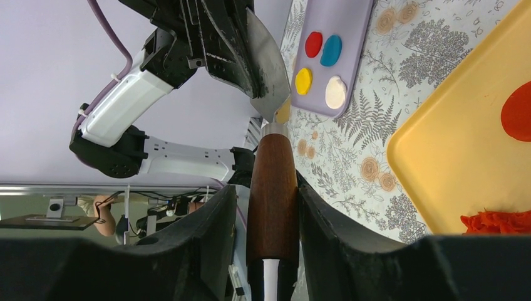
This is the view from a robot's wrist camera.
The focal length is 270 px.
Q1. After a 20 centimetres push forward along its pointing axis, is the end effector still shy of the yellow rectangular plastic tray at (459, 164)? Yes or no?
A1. no

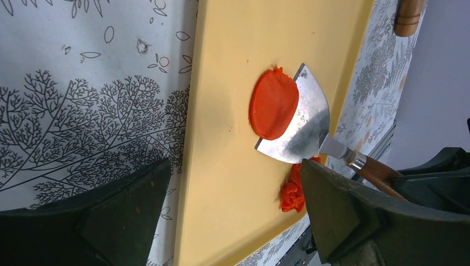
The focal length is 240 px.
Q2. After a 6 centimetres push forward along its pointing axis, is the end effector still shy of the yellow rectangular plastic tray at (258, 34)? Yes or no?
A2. yes

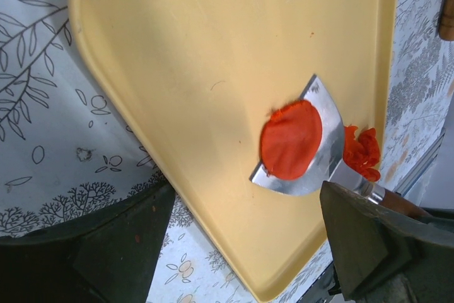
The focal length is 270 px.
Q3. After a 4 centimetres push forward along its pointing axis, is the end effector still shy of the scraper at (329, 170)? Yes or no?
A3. yes

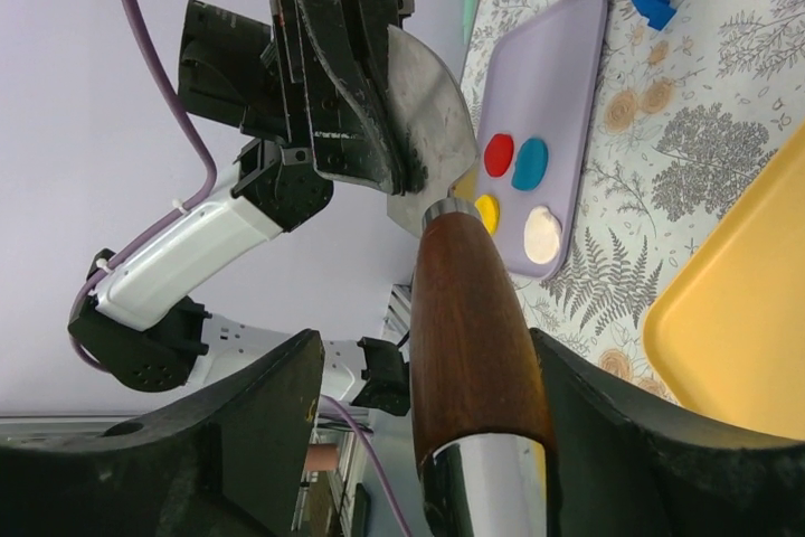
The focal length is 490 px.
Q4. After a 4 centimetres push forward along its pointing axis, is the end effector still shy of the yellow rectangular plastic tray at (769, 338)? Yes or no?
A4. yes

